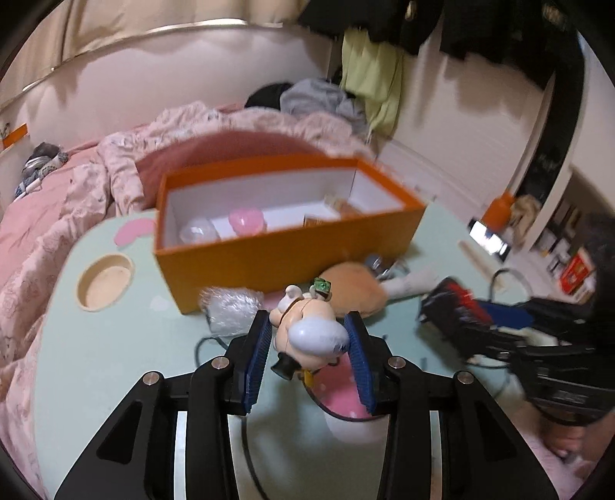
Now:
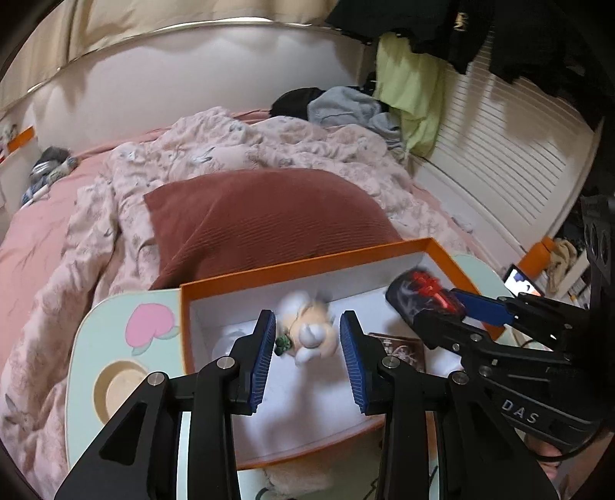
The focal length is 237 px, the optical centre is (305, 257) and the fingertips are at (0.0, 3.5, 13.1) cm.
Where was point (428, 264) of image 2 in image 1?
[361, 179]
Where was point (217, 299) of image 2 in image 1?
[190, 191]
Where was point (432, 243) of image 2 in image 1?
[361, 162]
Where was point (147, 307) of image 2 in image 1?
[132, 222]
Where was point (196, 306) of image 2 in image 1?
[172, 196]
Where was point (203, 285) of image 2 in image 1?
[179, 177]
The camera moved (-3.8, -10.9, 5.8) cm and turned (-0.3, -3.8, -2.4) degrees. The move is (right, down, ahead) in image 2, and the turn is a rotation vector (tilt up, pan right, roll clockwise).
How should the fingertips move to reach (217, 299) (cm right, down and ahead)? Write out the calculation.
Match in image 1: (190, 191)
Lens distortion: too large to triangulate
Depth by eye: about 17.2 cm
Right of the camera: about -6.8 cm
Down from the camera: about 3.2 cm
Offset = (right, down, depth) - fingertips = (-6.8, 3.2, 17.2) - (0.0, 3.5, 13.1) = (-6.8, -0.3, 4.1) cm
Between the fingers? no
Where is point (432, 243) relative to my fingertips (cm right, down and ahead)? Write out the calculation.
Match in image 1: (361, 162)
Lens distortion: too large to triangulate
Depth by eye: about 22.4 cm
Right of the camera: about 13.3 cm
Down from the camera: about -1.5 cm
Offset = (right, down, depth) - fingertips = (13.3, -1.5, 22.4) - (0.0, 3.5, 13.1) = (13.3, -5.0, 9.3) cm
Between the fingers? no
